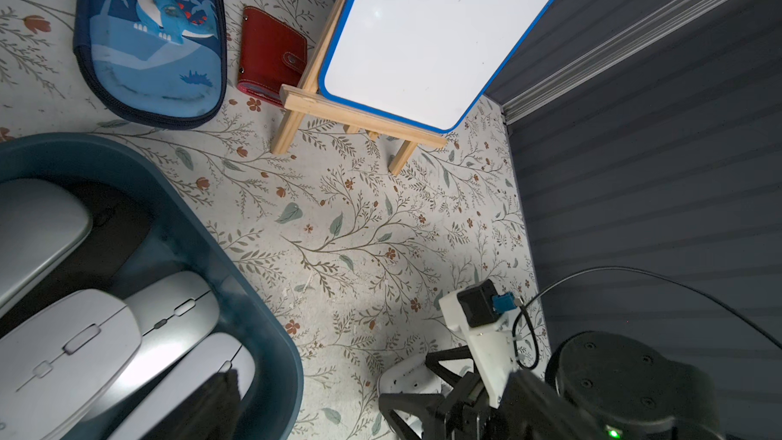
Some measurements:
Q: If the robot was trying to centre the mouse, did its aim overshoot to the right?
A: yes
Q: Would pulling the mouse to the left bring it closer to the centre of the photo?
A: no
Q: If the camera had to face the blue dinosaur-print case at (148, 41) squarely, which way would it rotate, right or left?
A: left
